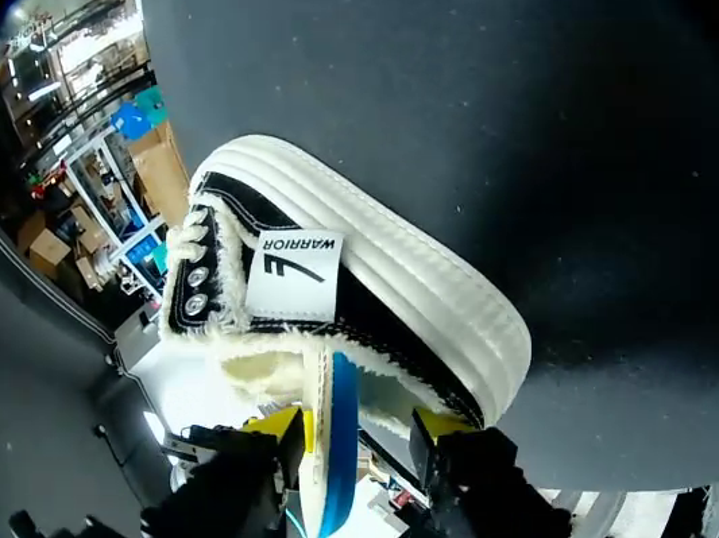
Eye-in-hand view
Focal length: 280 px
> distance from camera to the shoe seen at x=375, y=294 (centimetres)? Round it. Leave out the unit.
10
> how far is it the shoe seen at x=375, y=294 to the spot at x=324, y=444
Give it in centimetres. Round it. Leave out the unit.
6
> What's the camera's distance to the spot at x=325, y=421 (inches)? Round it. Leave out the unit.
4
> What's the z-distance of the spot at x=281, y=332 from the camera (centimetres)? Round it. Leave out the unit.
10
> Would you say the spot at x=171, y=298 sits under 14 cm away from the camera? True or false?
True
